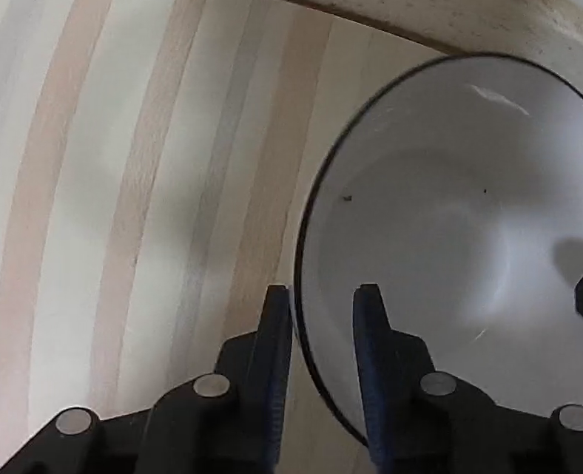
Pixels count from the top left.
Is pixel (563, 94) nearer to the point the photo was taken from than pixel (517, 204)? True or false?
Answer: True.
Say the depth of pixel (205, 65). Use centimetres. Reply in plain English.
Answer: Estimated at 14.9 cm.
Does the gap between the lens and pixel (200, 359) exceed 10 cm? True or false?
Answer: True.
